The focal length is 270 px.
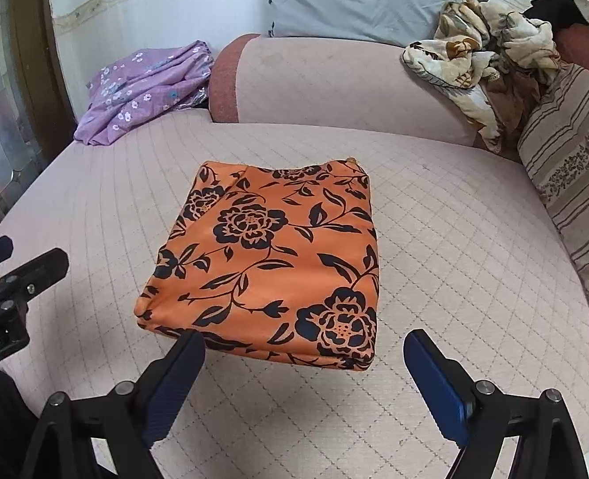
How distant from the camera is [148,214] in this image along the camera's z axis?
0.38 metres

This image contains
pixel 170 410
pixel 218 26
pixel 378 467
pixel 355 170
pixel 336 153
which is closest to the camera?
pixel 170 410

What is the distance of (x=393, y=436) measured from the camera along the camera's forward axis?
7.05 inches

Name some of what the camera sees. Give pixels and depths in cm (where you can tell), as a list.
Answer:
- folded orange cloth (270, 260)
- backrest (341, 83): 55.9 cm

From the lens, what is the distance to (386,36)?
0.55 metres

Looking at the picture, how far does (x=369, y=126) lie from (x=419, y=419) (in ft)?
1.96

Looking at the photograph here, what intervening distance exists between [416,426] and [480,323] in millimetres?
135

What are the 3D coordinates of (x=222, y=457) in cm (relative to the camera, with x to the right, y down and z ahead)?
(-6.2, 18.0, 16.9)

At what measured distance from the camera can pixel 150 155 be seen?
20.66 inches

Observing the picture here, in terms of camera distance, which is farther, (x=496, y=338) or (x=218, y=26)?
(x=218, y=26)

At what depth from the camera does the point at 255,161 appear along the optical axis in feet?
1.58

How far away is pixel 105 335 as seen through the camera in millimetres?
238

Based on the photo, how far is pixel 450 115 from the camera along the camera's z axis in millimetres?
533

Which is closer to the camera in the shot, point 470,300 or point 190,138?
point 470,300

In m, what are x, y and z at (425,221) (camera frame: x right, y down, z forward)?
(0.190, -0.028, 0.369)

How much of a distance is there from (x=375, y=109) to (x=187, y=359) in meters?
0.64

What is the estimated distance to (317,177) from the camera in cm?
36.1

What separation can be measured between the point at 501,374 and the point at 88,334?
45.6 centimetres
